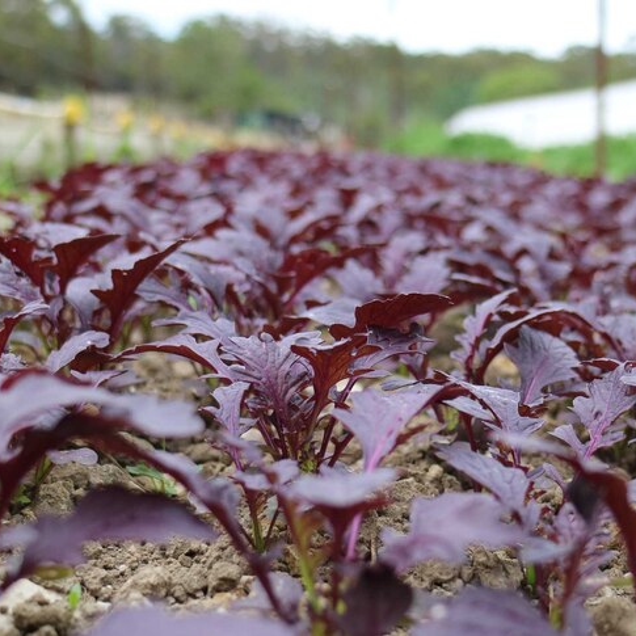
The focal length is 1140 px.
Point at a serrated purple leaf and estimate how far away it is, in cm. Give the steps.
Position in the image: (110, 526)
Opposite edges: (26, 546), (189, 512)
Apparent span = √((189 − 26)² + (546 − 512)²) = 167 px
Real span ≈ 6.2 cm
Depth = focal length × real span ÷ apparent span = 1140 × 6.2 ÷ 167 = 42.3 cm
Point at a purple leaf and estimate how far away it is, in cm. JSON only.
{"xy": [58, 395], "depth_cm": 40.7}
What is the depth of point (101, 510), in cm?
42.7
